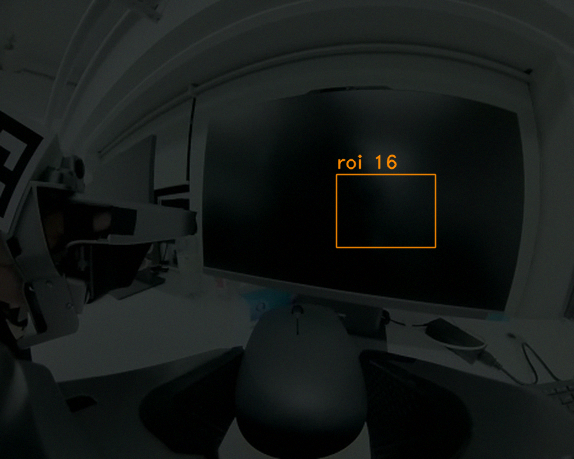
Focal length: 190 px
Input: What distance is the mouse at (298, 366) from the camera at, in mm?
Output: 62
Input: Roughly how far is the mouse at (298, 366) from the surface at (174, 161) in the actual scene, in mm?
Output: 1304
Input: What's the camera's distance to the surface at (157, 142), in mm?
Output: 1126
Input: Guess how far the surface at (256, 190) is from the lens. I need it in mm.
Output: 300
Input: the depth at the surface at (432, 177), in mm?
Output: 198
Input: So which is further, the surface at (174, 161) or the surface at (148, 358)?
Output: surface at (174, 161)
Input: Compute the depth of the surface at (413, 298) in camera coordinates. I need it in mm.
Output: 207
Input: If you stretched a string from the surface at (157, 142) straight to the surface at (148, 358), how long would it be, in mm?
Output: 1378
